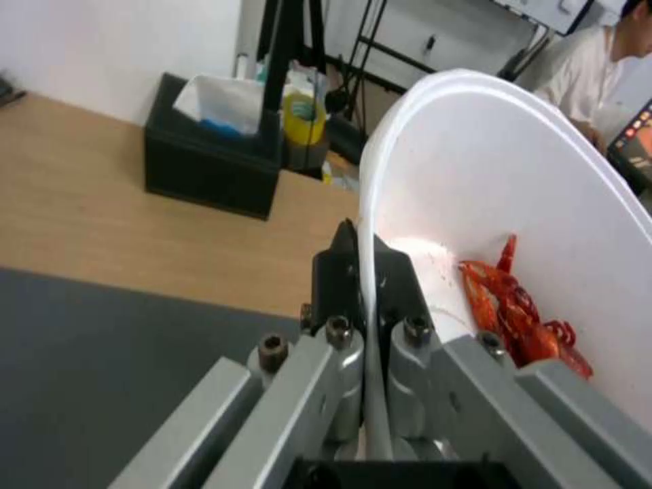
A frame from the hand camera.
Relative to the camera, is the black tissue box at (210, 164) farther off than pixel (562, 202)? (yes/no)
Yes
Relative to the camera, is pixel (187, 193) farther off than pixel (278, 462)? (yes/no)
Yes
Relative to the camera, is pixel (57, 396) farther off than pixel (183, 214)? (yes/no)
No
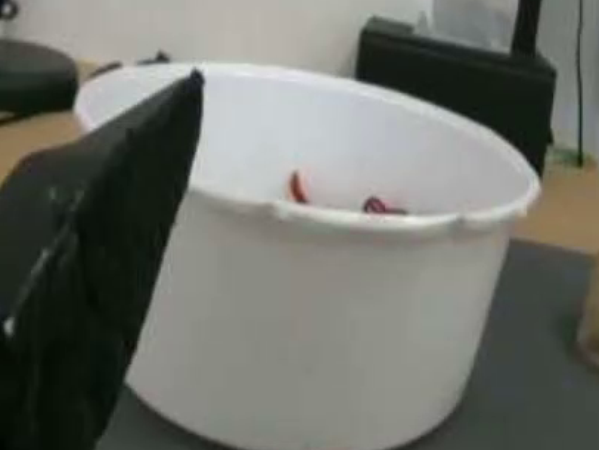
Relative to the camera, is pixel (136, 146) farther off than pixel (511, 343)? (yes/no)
No
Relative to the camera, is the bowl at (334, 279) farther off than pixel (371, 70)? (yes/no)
No
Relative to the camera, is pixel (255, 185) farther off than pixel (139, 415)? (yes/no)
Yes
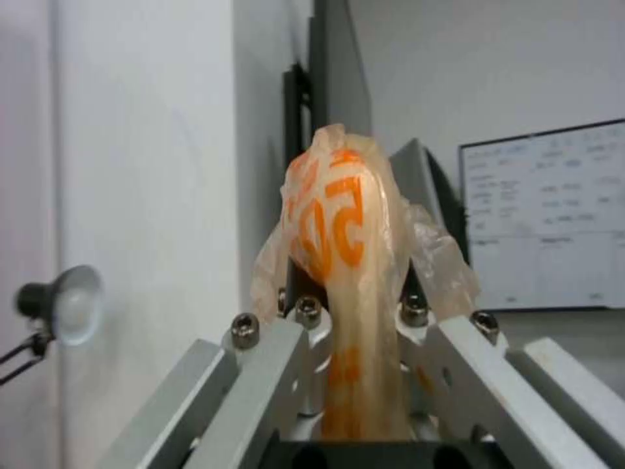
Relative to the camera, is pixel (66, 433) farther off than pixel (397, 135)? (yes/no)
No
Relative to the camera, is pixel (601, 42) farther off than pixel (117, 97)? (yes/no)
Yes
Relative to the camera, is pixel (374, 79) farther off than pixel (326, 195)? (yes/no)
Yes
